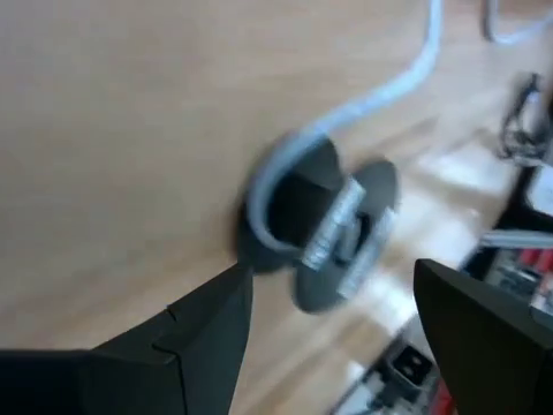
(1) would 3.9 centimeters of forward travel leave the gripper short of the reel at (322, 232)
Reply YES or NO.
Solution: YES.
